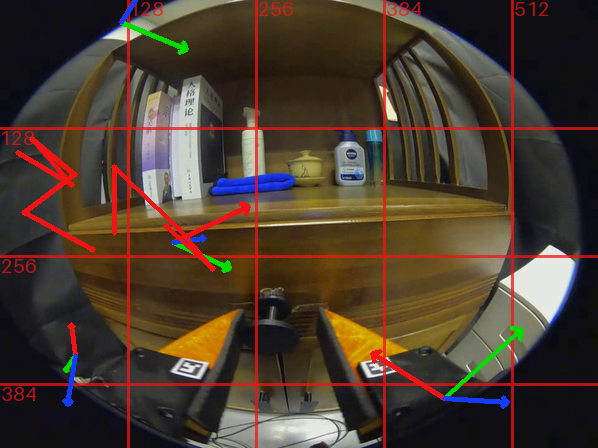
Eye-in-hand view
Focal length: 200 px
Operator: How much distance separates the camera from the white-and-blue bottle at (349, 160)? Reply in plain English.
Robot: The camera is 37.9 cm from the white-and-blue bottle at (349, 160).
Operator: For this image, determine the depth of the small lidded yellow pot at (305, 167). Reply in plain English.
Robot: Maybe 37.6 cm.
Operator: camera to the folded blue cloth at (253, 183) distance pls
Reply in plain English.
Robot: Approximately 31.5 cm.
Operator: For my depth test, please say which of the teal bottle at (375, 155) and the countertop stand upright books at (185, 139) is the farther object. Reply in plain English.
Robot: It's the teal bottle.
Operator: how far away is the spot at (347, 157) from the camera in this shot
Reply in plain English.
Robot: Maybe 37.8 cm.
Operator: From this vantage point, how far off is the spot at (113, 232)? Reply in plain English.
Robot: 12.6 cm.
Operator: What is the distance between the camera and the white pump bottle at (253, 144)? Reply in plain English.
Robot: Estimated at 34.9 cm.
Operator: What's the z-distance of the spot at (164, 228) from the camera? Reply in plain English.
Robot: Depth: 13.0 cm.
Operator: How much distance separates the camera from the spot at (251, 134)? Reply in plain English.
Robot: That's 34.6 cm.
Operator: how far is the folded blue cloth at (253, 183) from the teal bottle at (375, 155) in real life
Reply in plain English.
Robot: Best guess: 25.7 cm.
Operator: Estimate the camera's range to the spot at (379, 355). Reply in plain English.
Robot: 7.5 cm or so.
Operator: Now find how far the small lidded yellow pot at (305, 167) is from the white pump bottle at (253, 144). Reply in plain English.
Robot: Around 11.0 cm, point to point.
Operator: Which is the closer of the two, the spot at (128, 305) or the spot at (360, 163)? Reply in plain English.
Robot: The spot at (128, 305) is nearer.
